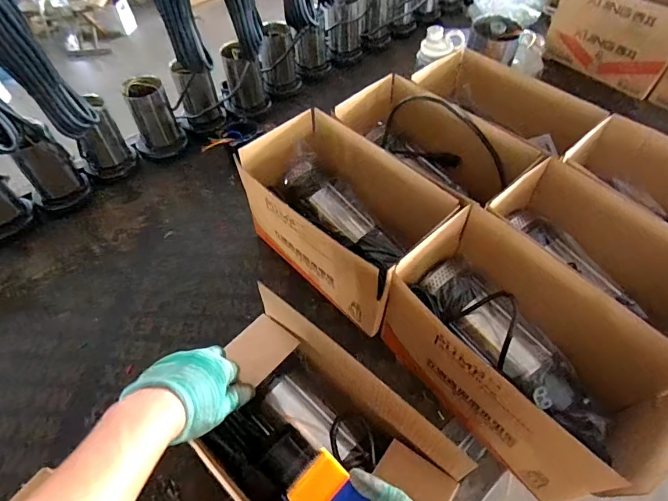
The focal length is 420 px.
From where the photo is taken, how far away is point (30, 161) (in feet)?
2.754

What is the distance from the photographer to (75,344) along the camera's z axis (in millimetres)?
729

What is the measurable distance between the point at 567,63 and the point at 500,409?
1084 mm

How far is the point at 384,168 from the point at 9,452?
0.739m

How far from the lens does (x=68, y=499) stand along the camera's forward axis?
0.291 metres

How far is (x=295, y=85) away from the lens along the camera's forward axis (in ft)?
3.777

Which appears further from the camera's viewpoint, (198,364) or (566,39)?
(566,39)

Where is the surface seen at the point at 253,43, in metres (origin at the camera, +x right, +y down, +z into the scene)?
(-0.138, -0.355, 0.715)

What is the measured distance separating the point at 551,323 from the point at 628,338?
4.00 inches

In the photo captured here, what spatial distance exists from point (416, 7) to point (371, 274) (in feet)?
3.470

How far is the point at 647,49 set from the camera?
1.013 metres

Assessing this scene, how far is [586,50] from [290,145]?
885 mm

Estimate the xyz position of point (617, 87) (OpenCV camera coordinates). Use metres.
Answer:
(0.766, -0.441, 1.125)

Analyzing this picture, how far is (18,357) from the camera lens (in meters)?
0.726

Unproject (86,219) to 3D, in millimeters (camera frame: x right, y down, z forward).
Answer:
(-531, -66, 897)

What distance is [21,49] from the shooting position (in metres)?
0.534

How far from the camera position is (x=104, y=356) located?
2.359 feet

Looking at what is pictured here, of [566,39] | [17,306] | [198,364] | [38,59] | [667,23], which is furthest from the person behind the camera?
[566,39]

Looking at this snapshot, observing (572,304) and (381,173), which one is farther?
(381,173)

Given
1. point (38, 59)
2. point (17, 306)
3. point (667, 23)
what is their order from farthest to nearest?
point (667, 23) > point (17, 306) > point (38, 59)

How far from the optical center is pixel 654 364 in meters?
0.518

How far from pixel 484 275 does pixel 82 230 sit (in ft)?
2.649

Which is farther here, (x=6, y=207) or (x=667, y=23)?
(x=667, y=23)
